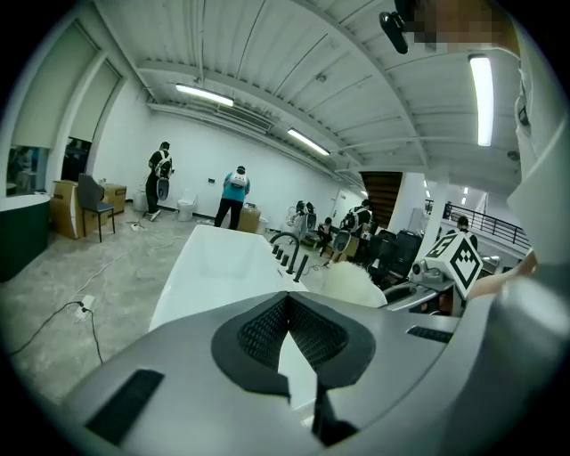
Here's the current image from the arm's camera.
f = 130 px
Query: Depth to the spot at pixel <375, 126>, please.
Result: 183.3 centimetres
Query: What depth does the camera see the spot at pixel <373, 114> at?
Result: 156.3 centimetres
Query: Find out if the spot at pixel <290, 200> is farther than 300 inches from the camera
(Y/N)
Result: N
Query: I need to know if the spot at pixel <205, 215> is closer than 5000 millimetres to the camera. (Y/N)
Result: Y
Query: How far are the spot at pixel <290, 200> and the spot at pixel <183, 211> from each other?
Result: 301.0 centimetres
